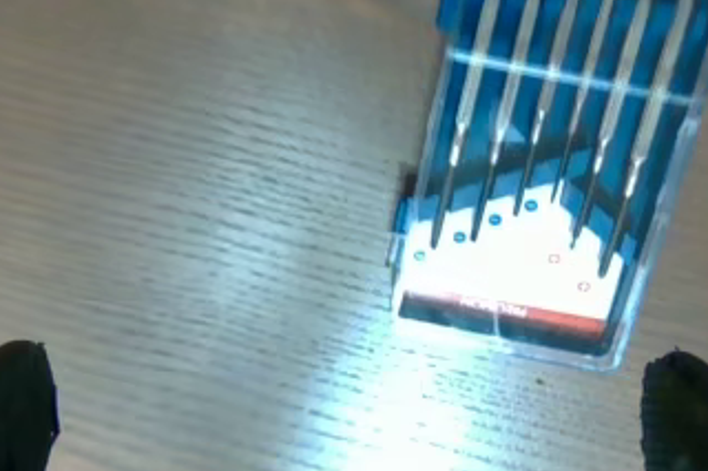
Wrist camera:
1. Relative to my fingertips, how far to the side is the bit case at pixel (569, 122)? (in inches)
2.4 in to the right
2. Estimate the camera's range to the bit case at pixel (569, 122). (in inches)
7.9 in
